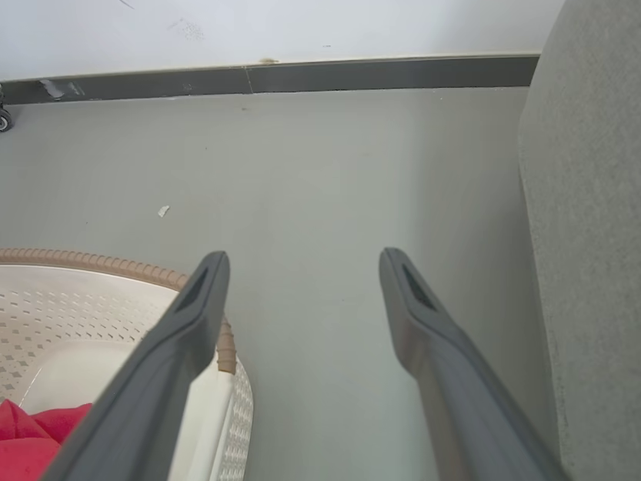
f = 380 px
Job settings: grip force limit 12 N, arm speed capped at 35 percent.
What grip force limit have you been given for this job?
The grip force limit is 12 N.
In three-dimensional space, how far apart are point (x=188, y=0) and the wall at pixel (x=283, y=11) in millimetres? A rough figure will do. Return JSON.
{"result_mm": 126}
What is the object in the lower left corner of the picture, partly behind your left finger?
A white laundry-style basket
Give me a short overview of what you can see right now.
I'm looking down at a grey floor that meets a white wall with a dark baseboard. A white basket with a brown rim and something red inside is on the left, and a large grey surface runs along the right side. A small pale scrap lies on the floor, and part of a small wheel shows at the left edge.
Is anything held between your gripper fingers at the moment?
No, the gripper is open and isn't holding anything.
